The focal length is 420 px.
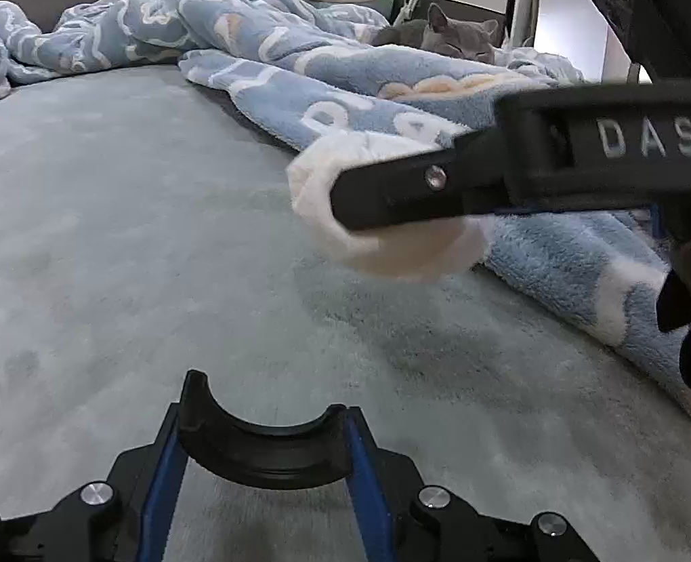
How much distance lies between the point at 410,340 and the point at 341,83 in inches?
11.34

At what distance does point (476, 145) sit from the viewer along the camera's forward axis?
0.089 m

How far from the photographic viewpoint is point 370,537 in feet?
0.247

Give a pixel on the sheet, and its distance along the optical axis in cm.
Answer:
(64, 268), 20.3 cm

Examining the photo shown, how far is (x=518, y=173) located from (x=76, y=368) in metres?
0.181

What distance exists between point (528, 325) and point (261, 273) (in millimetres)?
152

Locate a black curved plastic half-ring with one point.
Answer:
(263,447)

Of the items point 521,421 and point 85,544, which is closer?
point 85,544

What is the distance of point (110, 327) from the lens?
175mm

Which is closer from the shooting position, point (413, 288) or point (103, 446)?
point (103, 446)

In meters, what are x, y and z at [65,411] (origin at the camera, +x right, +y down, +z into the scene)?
(-0.113, 0.053, 0.136)

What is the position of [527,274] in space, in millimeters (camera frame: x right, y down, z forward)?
(108, -5, 228)

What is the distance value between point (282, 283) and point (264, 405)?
0.075 m

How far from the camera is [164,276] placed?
20.8 centimetres

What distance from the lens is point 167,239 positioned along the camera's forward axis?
233 mm

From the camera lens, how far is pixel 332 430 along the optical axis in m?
0.117

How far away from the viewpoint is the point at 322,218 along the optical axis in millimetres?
128

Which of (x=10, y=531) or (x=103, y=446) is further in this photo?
(x=103, y=446)

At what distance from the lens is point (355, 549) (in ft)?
0.386
